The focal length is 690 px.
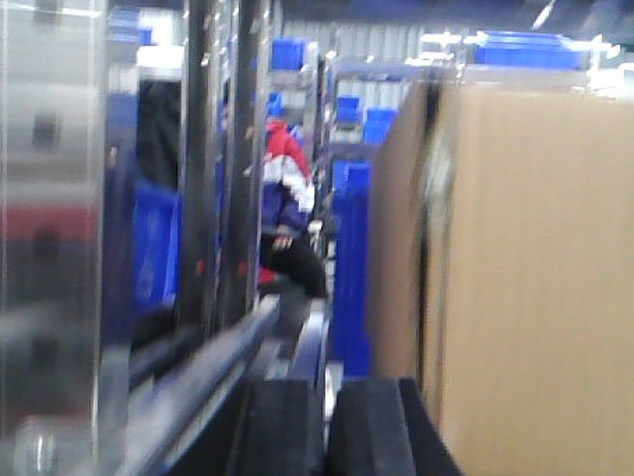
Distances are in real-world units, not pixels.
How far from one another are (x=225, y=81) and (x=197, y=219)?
18.8cm

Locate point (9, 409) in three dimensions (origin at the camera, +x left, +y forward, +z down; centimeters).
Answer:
(13.4, 30.5, 7.5)

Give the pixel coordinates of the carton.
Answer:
(581,298)

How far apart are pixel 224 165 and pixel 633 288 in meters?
0.704

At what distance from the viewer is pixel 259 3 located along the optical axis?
917 mm

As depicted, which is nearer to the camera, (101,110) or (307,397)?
(307,397)

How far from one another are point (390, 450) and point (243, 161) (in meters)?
0.880

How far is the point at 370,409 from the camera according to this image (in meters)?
0.097

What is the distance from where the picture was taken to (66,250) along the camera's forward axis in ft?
0.959

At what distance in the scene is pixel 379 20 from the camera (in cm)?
94.2

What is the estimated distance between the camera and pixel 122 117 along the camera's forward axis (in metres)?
0.302

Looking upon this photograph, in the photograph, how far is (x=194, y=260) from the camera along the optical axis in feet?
3.014

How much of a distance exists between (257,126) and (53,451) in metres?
0.691

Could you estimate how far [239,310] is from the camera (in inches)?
37.43

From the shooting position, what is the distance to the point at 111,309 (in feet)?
1.014

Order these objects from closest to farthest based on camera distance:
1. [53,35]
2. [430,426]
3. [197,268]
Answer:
[430,426]
[53,35]
[197,268]

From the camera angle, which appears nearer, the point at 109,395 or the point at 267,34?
the point at 109,395

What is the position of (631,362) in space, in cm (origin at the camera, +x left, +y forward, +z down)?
(-13.5, 30.0, 5.3)
